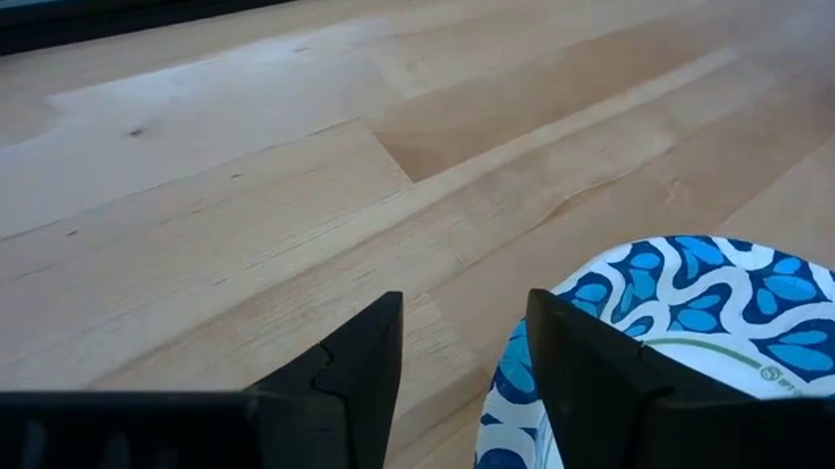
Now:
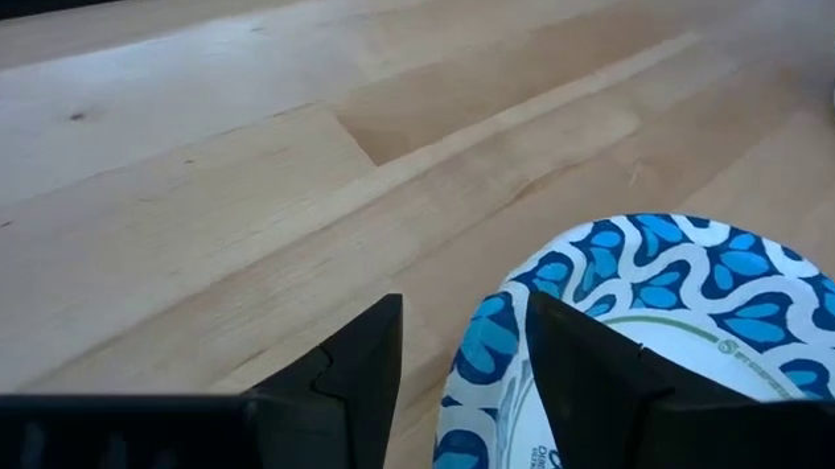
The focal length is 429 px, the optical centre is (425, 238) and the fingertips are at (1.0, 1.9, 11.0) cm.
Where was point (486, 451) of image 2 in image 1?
out of view
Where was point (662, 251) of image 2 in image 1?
[702, 274]
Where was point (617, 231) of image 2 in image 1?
[656, 253]
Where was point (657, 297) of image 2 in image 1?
[695, 320]
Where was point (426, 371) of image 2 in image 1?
[460, 387]
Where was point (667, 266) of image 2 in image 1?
[708, 289]
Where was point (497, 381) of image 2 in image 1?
[536, 400]
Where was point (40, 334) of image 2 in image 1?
[94, 340]
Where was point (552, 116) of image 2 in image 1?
[587, 134]
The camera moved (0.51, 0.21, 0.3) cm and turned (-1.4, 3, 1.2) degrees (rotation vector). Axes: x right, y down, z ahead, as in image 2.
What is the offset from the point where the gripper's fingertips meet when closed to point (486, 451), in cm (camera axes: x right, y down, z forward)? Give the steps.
Same point in image 1: out of view, so can't triangulate
Depth ≈ 9.9 cm
Right of the camera = (x − centre x) × depth / focal length = (486 − 425) × 9.9 / 429 = 1.4 cm
Down from the camera = (y − centre y) × depth / focal length = (451 − 238) × 9.9 / 429 = 4.9 cm
Offset = (right, down, depth) − fingertips = (1.4, 4.9, 9.9) − (1.0, 1.9, 11.0) = (0.4, 3.0, -1.1) cm
Would the fingertips close on that exact spot? no
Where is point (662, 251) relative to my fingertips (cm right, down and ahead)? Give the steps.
Same point in image 1: (702, 274)
Lens distortion: small
Without the rotation = (702, 274) rotated by (1.4, -3, -1.2) degrees = (671, 257)
Shift in x = 671 − 662 = 9 px, too small to triangulate
Depth ≈ 14.5 cm
Right of the camera = (x − centre x) × depth / focal length = (662 − 425) × 14.5 / 429 = 8.0 cm
Down from the camera = (y − centre y) × depth / focal length = (251 − 238) × 14.5 / 429 = 0.4 cm
Offset = (right, down, depth) − fingertips = (8.0, 0.4, 14.5) − (1.0, 1.9, 11.0) = (7.0, -1.5, 3.5) cm
Would the fingertips close on that exact spot? no
